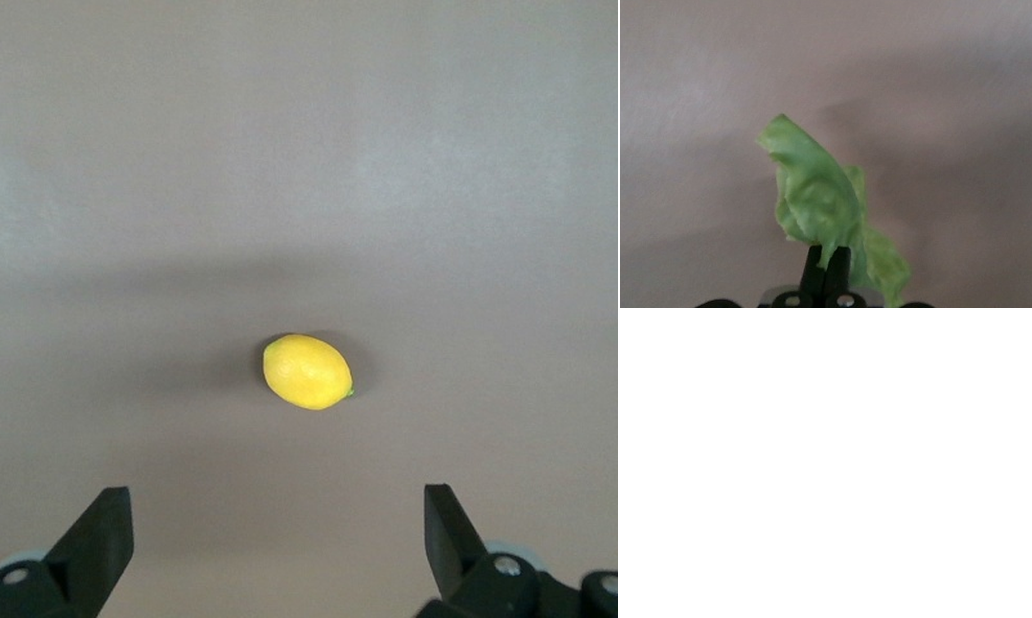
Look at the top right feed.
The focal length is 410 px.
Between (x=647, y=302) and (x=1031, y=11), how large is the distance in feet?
1.001

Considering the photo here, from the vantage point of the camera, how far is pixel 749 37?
0.247 metres

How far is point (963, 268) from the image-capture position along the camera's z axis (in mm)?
267

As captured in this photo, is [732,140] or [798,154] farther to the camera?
[732,140]

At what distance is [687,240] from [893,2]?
0.195 metres

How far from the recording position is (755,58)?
248 mm

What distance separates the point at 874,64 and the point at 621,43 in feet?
0.501

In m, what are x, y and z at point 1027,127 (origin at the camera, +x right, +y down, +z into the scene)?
(0.133, -0.017, 0.257)

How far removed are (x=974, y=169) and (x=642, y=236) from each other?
212 mm

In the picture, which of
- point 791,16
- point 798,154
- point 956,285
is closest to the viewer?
point 798,154

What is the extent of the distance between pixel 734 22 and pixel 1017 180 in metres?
0.208

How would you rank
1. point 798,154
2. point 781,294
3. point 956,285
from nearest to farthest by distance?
1. point 781,294
2. point 798,154
3. point 956,285

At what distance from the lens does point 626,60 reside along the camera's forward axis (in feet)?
0.810

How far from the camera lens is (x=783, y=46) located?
0.813 ft

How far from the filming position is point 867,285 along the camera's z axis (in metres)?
0.167

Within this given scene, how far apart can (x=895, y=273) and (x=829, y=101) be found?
0.375ft

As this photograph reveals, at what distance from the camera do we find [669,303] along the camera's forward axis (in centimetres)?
26.2

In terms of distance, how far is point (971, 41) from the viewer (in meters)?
0.250

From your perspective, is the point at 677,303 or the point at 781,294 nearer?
the point at 781,294

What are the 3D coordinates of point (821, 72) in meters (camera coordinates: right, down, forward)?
(-0.003, -0.051, 0.250)

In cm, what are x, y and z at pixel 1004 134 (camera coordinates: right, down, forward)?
(11.7, -1.3, 25.7)

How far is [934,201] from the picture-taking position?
262 mm

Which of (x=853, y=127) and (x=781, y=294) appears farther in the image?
(x=853, y=127)
